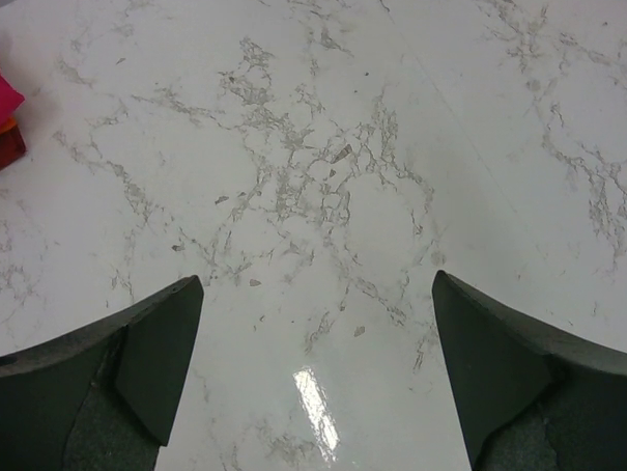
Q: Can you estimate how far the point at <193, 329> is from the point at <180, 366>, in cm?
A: approx 1.5 cm
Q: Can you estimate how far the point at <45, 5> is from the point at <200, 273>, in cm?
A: approx 43.2 cm
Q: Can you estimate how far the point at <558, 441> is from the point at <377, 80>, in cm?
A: approx 39.2 cm
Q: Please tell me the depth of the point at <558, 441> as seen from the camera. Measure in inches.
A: Somewhere near 2.8 in.
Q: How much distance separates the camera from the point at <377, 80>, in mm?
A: The depth is 411 mm.
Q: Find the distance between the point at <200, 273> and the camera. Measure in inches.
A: The depth is 15.2 in.
